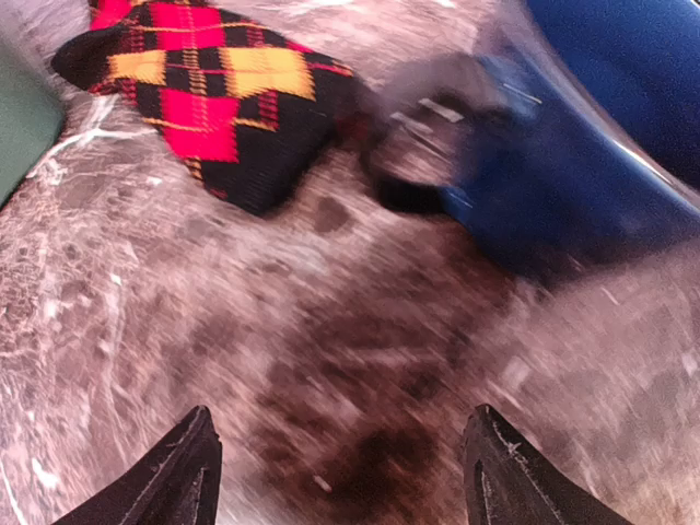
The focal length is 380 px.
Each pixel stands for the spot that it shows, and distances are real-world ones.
### need distance the point at (x=47, y=282) to the point at (x=515, y=281)
Reply in plain English.
About 20 centimetres apart.

### Depth of the point at (x=444, y=310) from the viewer? Reply in plain English.
The depth is 13 centimetres.

### Who's farther from the camera here, the point at (x=74, y=260) or the point at (x=377, y=453)? Reply in plain English.
The point at (x=74, y=260).

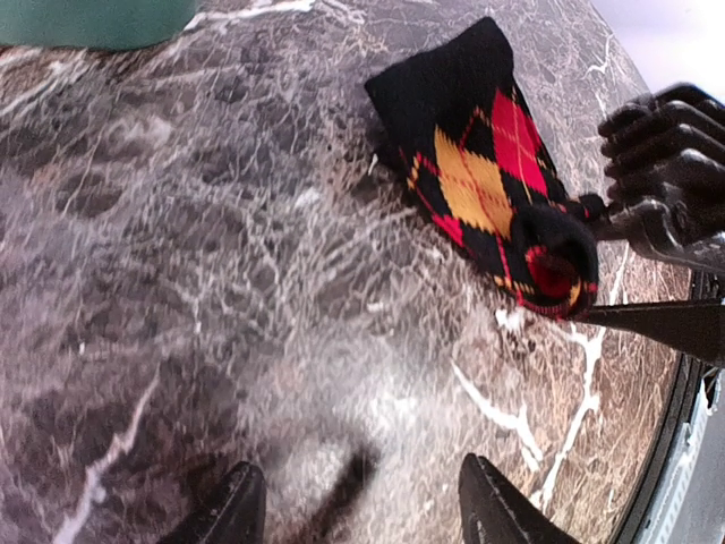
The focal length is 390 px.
### need distance the point at (x=321, y=442) to the point at (x=100, y=189)
Reply in plain English.
About 10 centimetres apart.

### Depth of the point at (x=412, y=231) from the viewer? Reply in plain English.
The depth is 14 centimetres.

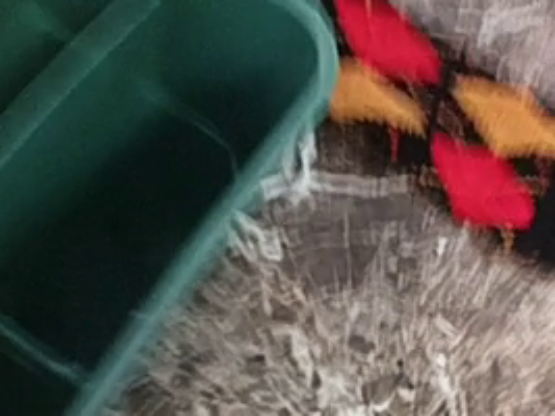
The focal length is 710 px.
### need distance the point at (x=258, y=302) to the point at (x=256, y=365)
Reply in plain English.
About 2 centimetres apart.

### Depth of the point at (x=360, y=396) from the viewer? Reply in plain English.
The depth is 24 centimetres.

